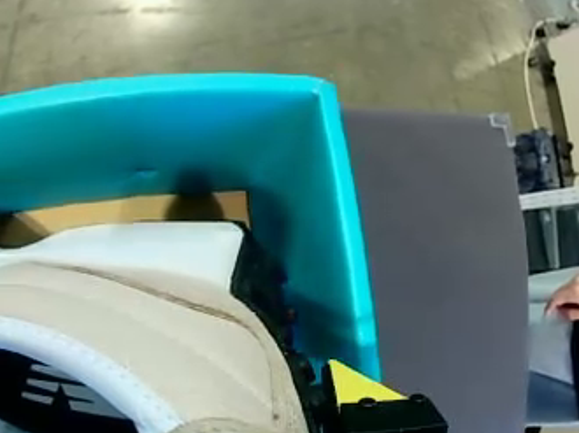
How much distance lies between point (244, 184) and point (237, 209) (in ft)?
0.066

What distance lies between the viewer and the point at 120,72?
98.1 cm

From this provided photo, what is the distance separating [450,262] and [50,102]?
0.339 meters

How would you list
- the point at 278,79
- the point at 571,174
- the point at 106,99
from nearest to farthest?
the point at 106,99 → the point at 278,79 → the point at 571,174

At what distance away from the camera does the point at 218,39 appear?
1095mm

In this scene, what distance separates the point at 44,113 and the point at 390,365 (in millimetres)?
312

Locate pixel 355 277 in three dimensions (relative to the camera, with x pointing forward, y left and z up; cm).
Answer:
(13.5, -2.5, -2.3)

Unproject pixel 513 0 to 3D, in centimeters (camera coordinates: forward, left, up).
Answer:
(178.4, -144.4, 142.9)

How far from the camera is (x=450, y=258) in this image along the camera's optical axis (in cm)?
33.2

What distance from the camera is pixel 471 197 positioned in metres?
0.349

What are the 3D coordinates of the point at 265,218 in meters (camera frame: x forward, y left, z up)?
(0.223, 0.014, -0.001)

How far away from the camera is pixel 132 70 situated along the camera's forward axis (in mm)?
994

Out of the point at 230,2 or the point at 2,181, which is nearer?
the point at 2,181

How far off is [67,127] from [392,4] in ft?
5.327

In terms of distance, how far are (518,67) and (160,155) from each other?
7.084 feet

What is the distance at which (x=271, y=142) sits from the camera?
17.6cm

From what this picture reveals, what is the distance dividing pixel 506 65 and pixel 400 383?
6.368 ft

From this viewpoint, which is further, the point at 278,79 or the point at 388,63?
the point at 388,63

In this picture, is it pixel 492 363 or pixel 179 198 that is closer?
pixel 179 198

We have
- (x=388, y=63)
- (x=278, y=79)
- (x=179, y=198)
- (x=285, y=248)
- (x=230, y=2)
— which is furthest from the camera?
(x=388, y=63)

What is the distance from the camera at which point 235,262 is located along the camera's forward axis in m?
0.114

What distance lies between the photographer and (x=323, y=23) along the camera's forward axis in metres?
1.236

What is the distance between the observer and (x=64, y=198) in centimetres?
20.4
